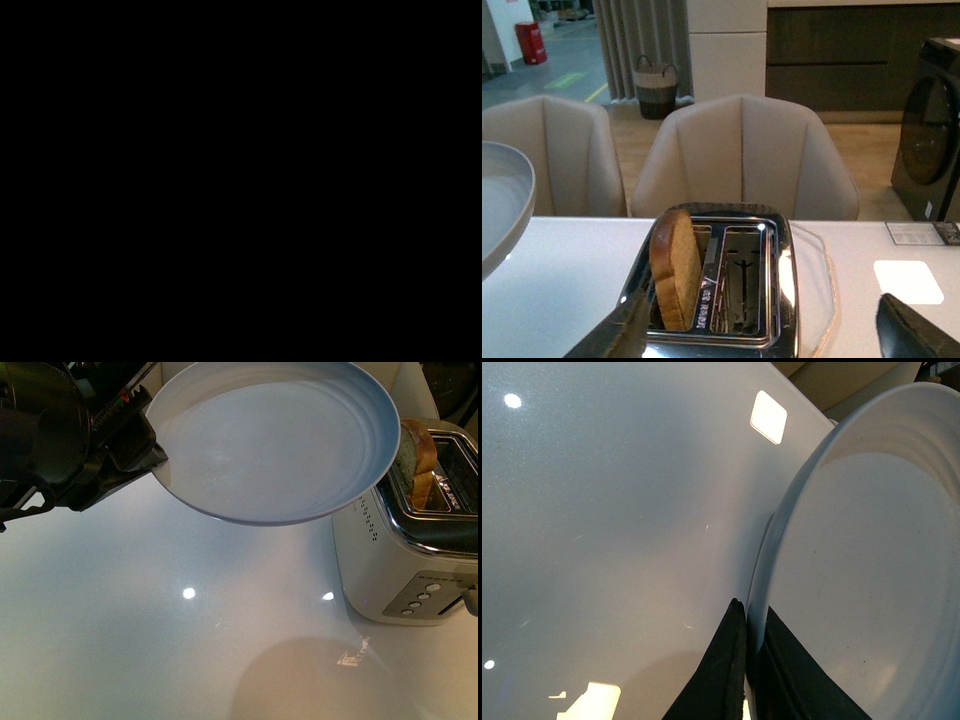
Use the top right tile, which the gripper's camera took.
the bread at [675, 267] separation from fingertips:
228 millimetres
